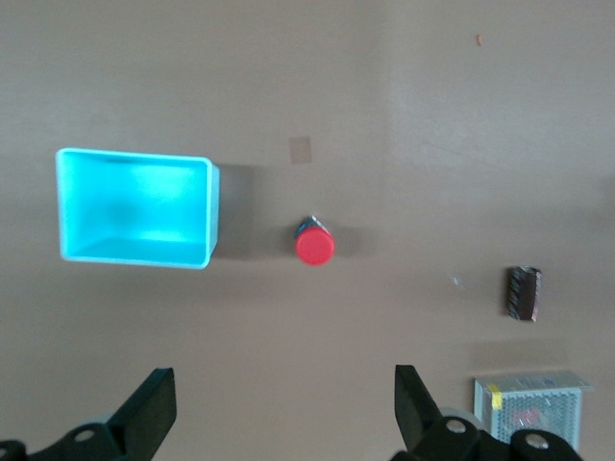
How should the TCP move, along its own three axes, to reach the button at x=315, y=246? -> 1.5 cm to the right / 3.3 cm up / 20.3 cm forward
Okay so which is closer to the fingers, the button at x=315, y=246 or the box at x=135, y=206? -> the button
